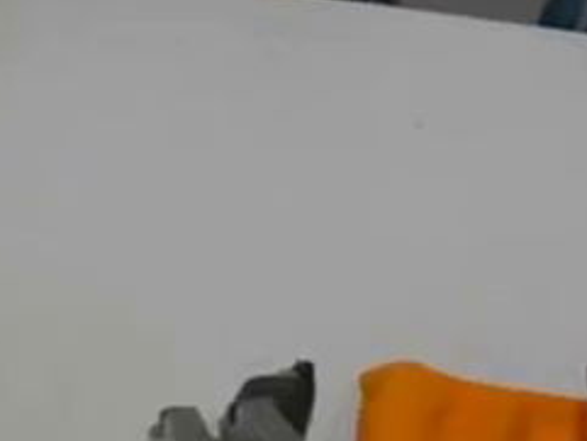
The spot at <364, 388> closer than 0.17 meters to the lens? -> nope
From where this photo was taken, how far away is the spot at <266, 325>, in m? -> 0.247 meters
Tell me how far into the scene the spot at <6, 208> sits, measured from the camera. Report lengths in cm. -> 27.4 centimeters
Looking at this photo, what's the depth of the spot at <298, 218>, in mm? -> 287 millimeters
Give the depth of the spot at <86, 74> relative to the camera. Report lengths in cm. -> 34.2 centimeters
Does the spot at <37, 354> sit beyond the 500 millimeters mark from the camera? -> nope
